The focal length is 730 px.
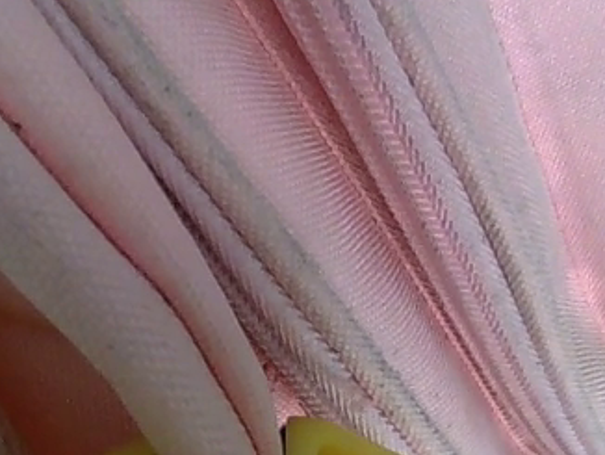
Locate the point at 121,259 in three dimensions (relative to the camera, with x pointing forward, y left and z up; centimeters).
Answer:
(7.0, 1.8, -0.3)

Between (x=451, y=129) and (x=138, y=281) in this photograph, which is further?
(x=451, y=129)

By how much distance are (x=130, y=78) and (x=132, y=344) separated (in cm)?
2.9

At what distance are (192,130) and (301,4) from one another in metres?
0.020

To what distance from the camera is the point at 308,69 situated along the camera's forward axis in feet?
0.296

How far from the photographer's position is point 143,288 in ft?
0.231

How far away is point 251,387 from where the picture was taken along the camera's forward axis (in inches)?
3.04

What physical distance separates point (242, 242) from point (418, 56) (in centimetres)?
3.2

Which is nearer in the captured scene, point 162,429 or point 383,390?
point 162,429

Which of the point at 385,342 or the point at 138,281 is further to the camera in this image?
the point at 385,342

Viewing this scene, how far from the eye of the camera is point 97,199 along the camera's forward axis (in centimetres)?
7.0

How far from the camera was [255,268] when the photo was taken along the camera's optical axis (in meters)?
0.090

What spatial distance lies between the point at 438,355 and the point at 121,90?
63 mm

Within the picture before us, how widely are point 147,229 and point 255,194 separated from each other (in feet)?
0.058

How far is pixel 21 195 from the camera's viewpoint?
0.067 metres

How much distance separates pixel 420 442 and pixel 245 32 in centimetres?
6.6

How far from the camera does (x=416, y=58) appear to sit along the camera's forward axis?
0.303 feet

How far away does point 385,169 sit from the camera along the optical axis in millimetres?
97

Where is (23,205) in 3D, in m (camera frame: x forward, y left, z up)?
(0.067, 0.026, 0.002)

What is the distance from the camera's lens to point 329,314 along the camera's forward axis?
0.095m

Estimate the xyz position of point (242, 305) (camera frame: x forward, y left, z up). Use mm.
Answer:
(93, 8, -10)
